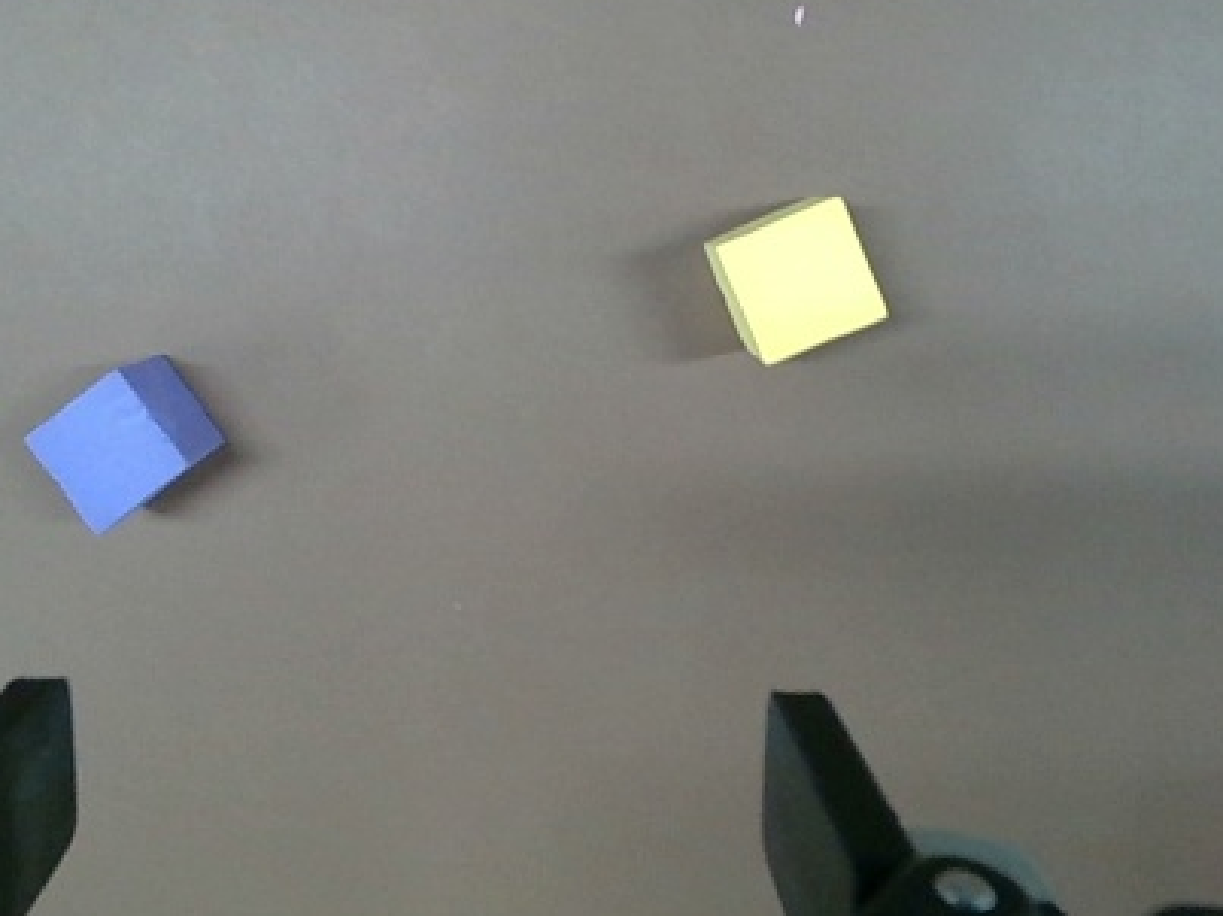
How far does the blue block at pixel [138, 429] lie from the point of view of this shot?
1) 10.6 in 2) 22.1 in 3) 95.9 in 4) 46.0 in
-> 2)
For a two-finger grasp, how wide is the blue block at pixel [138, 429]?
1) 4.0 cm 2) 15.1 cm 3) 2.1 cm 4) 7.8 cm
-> 4)
